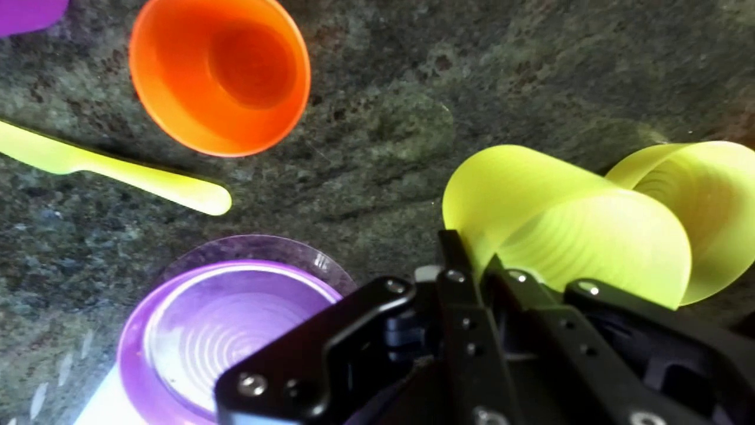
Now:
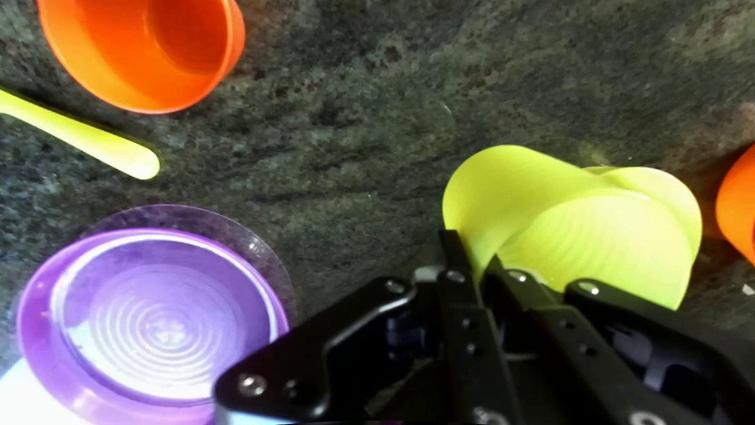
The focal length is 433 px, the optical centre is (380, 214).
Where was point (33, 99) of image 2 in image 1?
[109, 153]
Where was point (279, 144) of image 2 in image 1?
[342, 164]
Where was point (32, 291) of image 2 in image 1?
[128, 333]
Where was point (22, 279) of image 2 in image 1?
[114, 323]
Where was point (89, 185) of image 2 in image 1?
[167, 227]
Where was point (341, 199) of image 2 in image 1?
[406, 210]
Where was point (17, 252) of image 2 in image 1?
[107, 299]
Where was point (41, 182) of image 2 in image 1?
[123, 229]
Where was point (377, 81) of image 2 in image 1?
[430, 91]
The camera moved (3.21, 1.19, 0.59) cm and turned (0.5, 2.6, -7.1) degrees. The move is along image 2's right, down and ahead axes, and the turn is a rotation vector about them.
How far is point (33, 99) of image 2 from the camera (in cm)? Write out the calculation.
In image 1: (109, 153)
Lens distortion: small
Without the rotation = (109, 153) rotated by (-0.5, -2.6, 7.1) degrees = (91, 120)
Disparity in x = 91 - 33 = 58 px
Pixels from centre = 91 - 380 = -289 px
Depth = (focal length × move right - pixels from centre × move ahead) / disparity = (433 × 3.21 - (-289) × 0.59) / 58 = (1389.93 - (-170.51)) / 58 = 1560.44 / 58 = 26.9 cm
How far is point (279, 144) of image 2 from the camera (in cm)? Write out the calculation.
In image 1: (342, 164)
Lens distortion: small
Without the rotation = (342, 164) rotated by (-0.5, -2.6, 7.1) degrees = (328, 162)
Disparity in x = 328 - 279 = 49 px
Pixels from centre = 328 - 380 = -52 px
Depth = (focal length × move right - pixels from centre × move ahead) / disparity = (433 × 3.21 - (-52) × 0.59) / 49 = (1389.93 - (-30.68)) / 49 = 1420.61 / 49 = 29.0 cm
